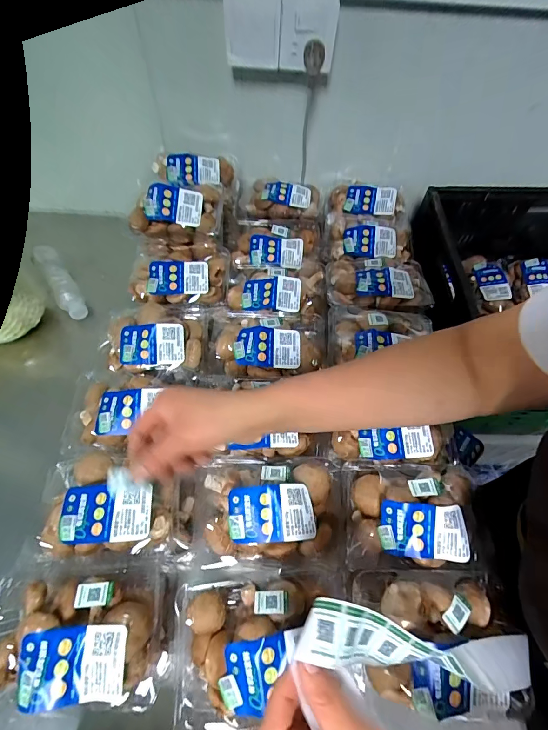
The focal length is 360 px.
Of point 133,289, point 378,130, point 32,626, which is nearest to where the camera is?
point 32,626

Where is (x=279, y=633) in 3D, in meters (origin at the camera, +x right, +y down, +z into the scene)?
(0.005, 0.258, 0.342)

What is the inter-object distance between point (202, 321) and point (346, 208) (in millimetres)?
402

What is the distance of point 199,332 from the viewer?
58.3 centimetres

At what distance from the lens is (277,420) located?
0.320m

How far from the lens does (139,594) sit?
0.400m

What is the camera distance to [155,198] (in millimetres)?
586

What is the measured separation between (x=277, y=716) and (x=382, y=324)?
0.459 m

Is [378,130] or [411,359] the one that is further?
[378,130]

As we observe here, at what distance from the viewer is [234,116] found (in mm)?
693

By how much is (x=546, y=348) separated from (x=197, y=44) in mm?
667

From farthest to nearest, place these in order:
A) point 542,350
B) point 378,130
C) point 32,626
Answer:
point 378,130
point 32,626
point 542,350

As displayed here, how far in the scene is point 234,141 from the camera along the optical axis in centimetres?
75.2

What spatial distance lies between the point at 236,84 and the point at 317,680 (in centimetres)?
80.6

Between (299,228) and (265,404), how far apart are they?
18.80 inches

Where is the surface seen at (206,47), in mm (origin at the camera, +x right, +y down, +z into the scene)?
(-108, -509, 571)

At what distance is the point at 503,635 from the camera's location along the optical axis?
36.1cm

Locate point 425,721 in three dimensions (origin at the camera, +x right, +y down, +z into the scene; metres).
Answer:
(0.131, 0.308, 0.308)

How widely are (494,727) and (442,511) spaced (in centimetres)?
19.2

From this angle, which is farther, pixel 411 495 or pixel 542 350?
pixel 411 495

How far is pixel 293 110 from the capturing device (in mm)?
642

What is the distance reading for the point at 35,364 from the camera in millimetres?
691

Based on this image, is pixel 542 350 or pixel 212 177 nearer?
pixel 542 350
